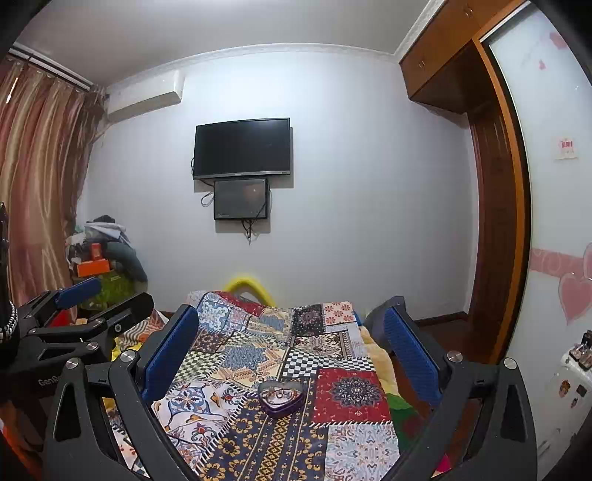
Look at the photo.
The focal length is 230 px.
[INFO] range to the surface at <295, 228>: 1.67 metres.
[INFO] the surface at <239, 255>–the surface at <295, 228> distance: 0.46 metres.
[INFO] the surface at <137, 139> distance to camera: 1.60 metres.
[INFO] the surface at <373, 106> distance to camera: 1.56 metres.
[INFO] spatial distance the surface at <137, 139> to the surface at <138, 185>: 0.46 metres.
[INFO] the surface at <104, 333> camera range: 0.09 metres.
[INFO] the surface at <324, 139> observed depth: 1.60 metres.
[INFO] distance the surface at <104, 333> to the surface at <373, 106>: 2.06 metres.
